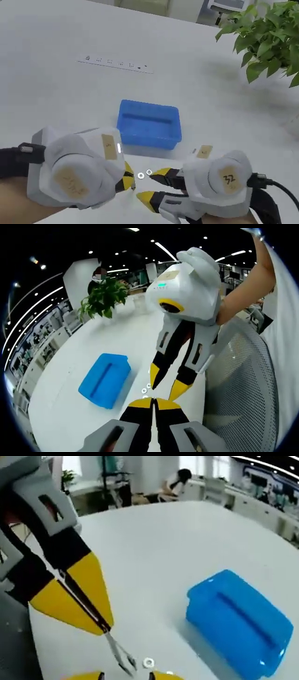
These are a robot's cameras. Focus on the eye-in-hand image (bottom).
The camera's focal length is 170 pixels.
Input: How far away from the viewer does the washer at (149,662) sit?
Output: 18.9 centimeters
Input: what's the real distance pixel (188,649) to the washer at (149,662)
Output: 5.9 centimeters
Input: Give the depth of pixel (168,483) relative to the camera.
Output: 218.3 centimeters
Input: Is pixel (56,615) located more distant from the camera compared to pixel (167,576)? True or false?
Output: false
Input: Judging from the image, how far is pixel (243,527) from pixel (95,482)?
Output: 230.7 centimeters
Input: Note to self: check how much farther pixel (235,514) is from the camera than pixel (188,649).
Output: 70.6 centimeters
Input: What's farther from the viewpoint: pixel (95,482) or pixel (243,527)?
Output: pixel (95,482)
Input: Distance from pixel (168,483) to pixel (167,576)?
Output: 223.7 centimeters
